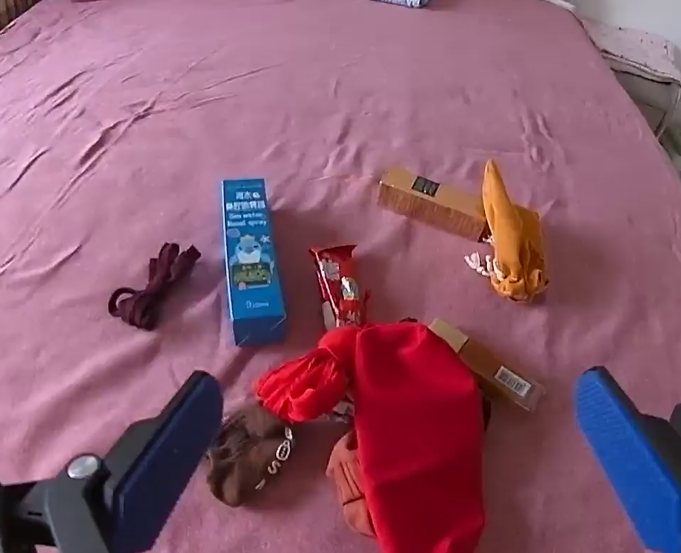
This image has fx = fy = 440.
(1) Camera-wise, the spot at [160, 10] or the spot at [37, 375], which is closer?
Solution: spot at [37, 375]
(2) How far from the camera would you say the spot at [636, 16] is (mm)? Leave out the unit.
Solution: 1290
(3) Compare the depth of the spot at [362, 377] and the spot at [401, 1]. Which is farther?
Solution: spot at [401, 1]
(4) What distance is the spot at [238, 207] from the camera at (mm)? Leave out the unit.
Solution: 434
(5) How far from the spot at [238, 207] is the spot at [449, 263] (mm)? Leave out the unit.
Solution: 231
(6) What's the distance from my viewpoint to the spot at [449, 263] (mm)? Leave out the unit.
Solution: 465
